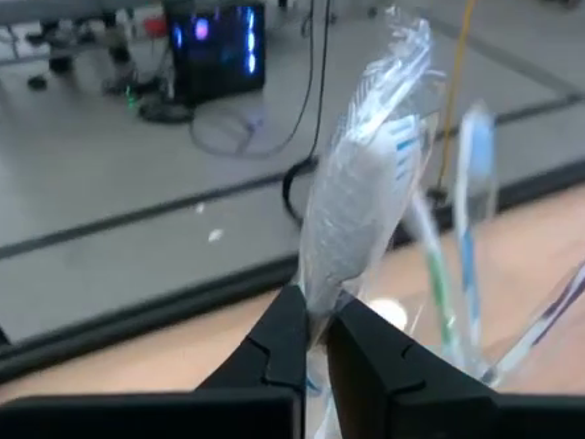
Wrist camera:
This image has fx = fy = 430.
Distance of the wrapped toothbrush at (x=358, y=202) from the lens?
0.08 m
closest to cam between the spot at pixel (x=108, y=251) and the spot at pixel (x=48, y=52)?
the spot at pixel (x=108, y=251)
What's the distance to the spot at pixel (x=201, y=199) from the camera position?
1.73 m
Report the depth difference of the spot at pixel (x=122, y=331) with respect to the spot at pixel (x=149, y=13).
-2.06 m
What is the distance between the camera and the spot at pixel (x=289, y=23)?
3.03 m
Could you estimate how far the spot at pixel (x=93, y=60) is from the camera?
2.71 m
